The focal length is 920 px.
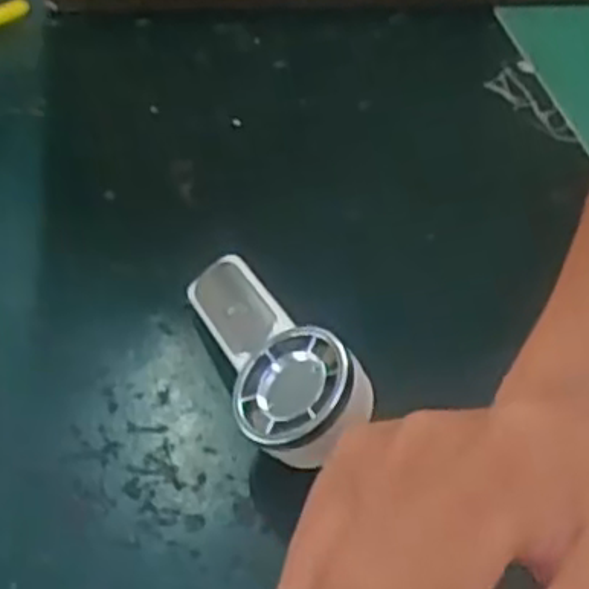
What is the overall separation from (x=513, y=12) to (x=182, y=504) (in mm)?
314

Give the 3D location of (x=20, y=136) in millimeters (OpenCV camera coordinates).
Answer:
(-128, -74, 420)

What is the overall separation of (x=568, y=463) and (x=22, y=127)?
33.6 cm

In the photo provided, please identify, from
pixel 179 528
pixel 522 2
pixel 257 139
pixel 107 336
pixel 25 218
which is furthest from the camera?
pixel 522 2

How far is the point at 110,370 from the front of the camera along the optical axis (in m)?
0.323

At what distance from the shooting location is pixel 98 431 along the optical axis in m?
0.303

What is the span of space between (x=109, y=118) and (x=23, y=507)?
0.671ft

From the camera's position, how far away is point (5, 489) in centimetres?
28.6

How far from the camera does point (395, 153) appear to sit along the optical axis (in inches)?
16.24

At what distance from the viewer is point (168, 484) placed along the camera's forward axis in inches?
11.41

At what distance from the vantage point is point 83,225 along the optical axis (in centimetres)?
37.8

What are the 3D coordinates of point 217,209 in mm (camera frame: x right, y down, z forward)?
(-32, -35, 380)

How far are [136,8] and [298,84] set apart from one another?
0.342ft

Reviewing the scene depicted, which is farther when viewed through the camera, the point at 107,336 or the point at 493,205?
the point at 493,205

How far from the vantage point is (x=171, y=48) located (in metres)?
0.462

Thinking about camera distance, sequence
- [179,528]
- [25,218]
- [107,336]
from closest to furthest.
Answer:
[179,528]
[107,336]
[25,218]

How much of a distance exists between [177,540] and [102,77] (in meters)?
0.255

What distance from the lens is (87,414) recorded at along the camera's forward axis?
30.9 cm

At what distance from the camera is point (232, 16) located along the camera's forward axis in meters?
0.471

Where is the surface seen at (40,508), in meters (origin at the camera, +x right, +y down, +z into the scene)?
(-0.079, 0.067, 0.282)

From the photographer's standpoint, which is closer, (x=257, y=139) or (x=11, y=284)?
(x=11, y=284)

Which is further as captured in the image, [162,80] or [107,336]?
[162,80]

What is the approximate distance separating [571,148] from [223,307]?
18.0 centimetres
